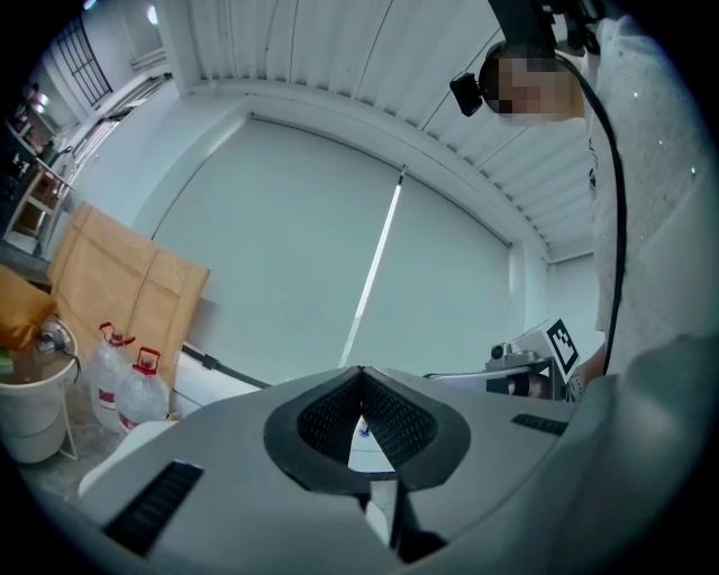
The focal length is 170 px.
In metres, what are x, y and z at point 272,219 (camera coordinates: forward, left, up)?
(1.156, 0.650, 0.495)

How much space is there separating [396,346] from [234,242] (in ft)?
4.75

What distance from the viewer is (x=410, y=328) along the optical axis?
131.3cm

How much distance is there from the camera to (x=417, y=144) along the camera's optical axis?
136.8cm

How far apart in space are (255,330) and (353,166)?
1.63m

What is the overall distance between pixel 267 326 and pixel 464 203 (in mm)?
2340

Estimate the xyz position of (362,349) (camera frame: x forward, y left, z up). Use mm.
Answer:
(1186, -27, -473)

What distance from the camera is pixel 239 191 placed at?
3.658 feet

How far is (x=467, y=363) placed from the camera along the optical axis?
4.667 feet

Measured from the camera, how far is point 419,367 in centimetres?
128.0

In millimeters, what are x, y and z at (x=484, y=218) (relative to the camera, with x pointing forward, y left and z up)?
(1773, -1592, 842)

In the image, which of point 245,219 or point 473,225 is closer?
point 245,219

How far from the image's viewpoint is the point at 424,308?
1.38 m

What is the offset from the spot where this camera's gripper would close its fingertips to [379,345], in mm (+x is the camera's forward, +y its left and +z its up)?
(1113, -146, -400)

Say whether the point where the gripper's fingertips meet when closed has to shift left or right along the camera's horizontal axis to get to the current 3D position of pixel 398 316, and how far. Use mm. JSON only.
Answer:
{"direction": "right", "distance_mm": 304}

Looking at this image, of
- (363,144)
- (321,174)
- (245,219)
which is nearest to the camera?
(245,219)

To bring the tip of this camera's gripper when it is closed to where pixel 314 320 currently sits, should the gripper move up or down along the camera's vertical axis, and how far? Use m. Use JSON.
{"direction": "down", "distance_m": 0.192}

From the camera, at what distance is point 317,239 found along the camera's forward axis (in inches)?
48.19

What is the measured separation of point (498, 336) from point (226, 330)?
2608 mm

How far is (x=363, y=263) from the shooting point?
129.3 centimetres

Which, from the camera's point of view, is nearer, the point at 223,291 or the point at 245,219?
the point at 223,291

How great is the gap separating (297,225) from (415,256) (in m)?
1.01

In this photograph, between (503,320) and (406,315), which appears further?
(503,320)

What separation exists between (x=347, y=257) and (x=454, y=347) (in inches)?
49.67

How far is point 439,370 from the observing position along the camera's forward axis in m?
1.33

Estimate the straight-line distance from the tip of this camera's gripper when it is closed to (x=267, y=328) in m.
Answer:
1.13

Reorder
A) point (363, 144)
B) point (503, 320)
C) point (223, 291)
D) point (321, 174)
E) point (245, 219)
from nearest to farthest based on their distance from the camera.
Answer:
point (223, 291) < point (245, 219) < point (321, 174) < point (363, 144) < point (503, 320)
